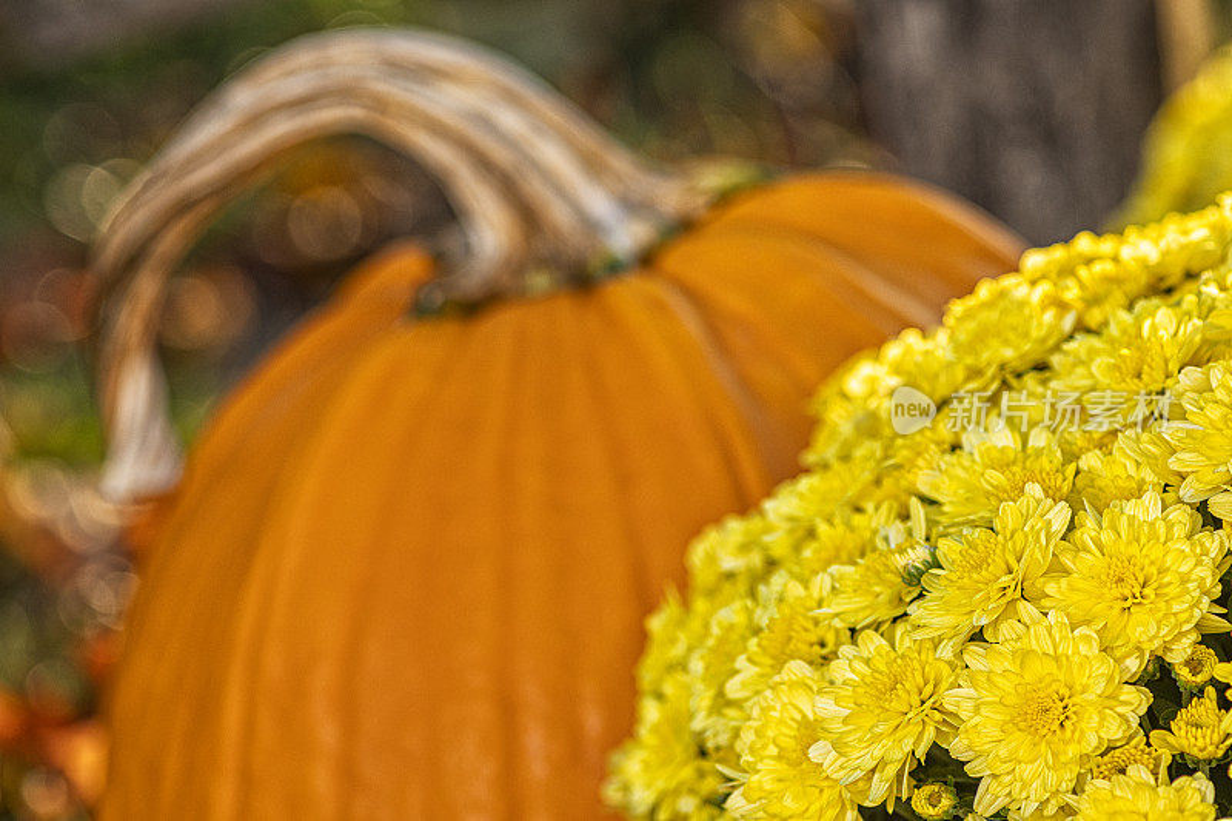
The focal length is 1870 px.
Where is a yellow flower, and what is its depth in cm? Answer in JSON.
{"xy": [1038, 712], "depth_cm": 40.5}
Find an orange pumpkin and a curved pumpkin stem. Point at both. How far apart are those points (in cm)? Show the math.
Orange pumpkin: at (467, 445), depth ≈ 56.3 cm
Curved pumpkin stem: at (393, 103), depth ≈ 61.7 cm
Gap across the image ≈ 11.5 cm
Depth gap = 61.7 - 56.3 = 5.4 cm
Total distance = sqrt(gap across the image^2 + depth gap^2) = sqrt(11.5^2 + 5.4^2) = 12.7 cm
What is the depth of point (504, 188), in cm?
62.1
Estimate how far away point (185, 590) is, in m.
0.597
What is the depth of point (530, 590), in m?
0.540
